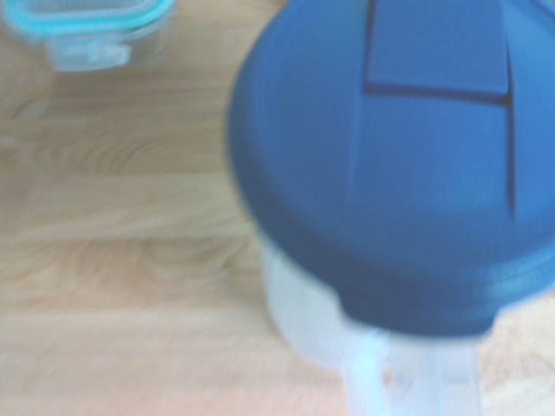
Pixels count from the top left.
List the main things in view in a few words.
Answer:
blue-lidded container, teal-rimmed container, wooden surface
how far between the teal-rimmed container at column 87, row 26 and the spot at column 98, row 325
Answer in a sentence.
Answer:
The teal-rimmed container at column 87, row 26 and the spot at column 98, row 325 are 230mm apart.
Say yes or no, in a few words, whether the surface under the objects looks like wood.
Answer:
Yes, it looks like wood.
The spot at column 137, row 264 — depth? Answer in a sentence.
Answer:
The spot at column 137, row 264 is at a depth of 393mm.
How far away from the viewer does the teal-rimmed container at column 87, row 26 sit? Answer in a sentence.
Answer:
The distance between the lens and the teal-rimmed container at column 87, row 26 is 414mm.
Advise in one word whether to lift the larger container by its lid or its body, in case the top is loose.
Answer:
body
